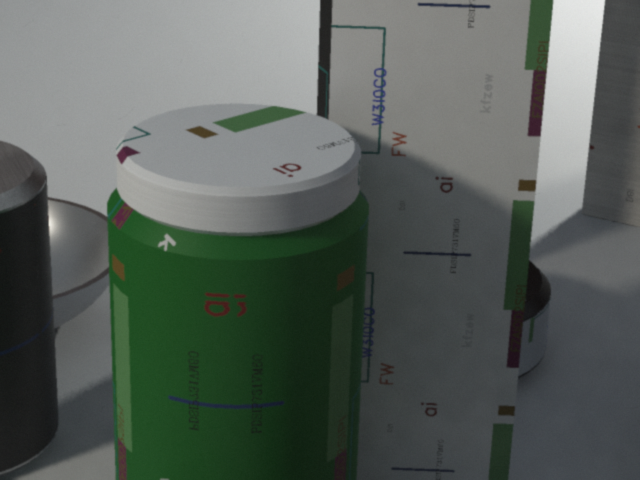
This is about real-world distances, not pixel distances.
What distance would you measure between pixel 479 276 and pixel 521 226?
2.3 centimetres

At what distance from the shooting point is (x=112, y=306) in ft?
1.530

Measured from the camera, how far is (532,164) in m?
0.498

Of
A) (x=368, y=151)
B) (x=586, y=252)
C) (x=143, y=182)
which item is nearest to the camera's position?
(x=143, y=182)

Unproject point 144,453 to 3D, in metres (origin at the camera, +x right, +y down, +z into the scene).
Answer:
(-0.054, 0.065, 0.469)

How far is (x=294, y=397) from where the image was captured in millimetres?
454

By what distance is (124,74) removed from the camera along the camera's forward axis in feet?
3.200

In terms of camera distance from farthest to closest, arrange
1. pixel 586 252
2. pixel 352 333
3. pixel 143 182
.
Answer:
pixel 586 252 > pixel 352 333 > pixel 143 182

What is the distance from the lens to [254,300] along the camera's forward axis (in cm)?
43.6

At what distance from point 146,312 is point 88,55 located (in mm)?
589

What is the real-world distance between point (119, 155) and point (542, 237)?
1.177ft

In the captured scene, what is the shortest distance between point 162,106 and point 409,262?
0.437 meters

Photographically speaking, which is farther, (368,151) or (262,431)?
(368,151)

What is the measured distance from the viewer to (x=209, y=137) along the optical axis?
1.512 ft

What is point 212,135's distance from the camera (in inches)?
18.20

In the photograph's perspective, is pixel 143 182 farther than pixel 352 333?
No

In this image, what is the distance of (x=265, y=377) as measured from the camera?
447mm

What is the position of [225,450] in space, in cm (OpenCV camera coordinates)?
(-2.8, 6.3, 45.6)

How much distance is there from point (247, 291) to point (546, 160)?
0.455 m

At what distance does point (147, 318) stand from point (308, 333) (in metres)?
0.047

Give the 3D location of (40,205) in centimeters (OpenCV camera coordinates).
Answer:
(-9.7, -1.2, 53.3)

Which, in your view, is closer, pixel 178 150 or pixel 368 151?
pixel 178 150

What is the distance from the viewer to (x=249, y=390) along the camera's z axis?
0.448 m
